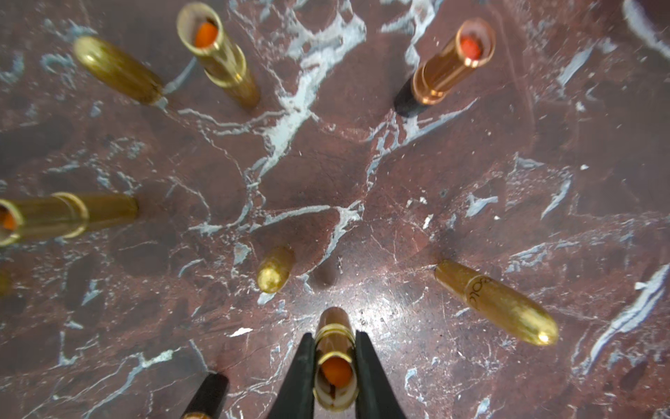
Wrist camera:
> What's the physical length of the lipstick tube at (438, 74)? Round it.
I'd say 6 cm.
> How far away from the viewer does the lipstick tube at (438, 74) sit? Round it.
Somewhere near 11 cm.
> How far is it from the lipstick tube at (438, 74) over to the gold lipstick at (513, 311)? Round it.
My estimate is 11 cm.
> Would a 3 cm slot accommodate the lipstick tube at (438, 74) widthwise?
yes
